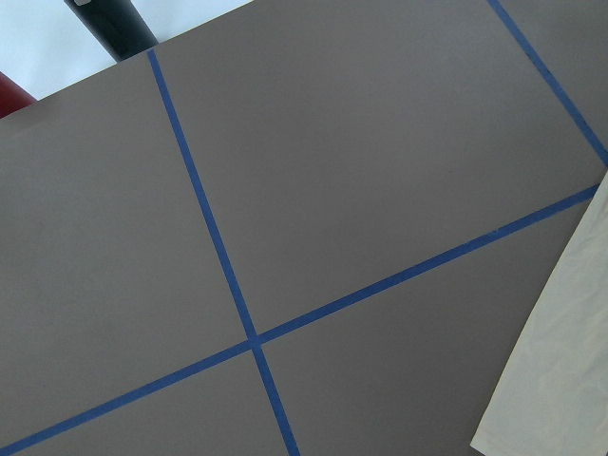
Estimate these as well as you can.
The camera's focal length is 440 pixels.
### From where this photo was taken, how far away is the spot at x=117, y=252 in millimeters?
501

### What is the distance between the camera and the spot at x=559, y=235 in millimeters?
433

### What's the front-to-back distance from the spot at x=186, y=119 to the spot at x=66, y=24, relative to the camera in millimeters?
128

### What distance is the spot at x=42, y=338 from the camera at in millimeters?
486

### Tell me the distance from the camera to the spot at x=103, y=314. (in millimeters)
483

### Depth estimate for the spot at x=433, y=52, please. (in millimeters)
510

